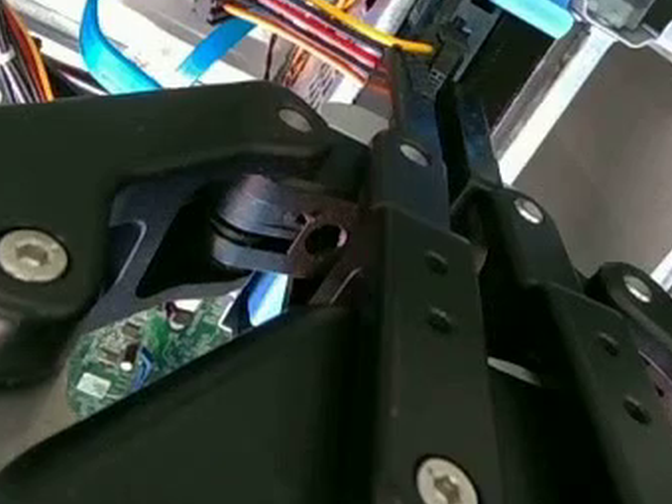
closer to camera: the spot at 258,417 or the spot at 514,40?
the spot at 258,417
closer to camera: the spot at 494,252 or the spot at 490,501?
the spot at 490,501
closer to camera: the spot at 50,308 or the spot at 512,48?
the spot at 50,308
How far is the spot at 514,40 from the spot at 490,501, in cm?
11.1 cm
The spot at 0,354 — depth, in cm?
7.1 cm
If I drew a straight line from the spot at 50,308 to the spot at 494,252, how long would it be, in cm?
7.1 cm
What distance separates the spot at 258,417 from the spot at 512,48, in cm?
10.9 cm
